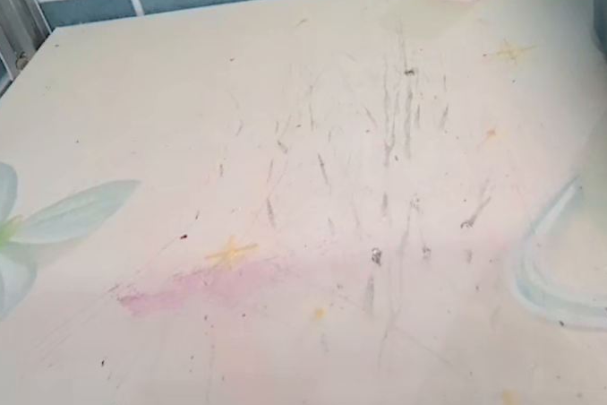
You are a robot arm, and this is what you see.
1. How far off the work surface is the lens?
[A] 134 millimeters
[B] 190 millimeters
[B] 190 millimeters
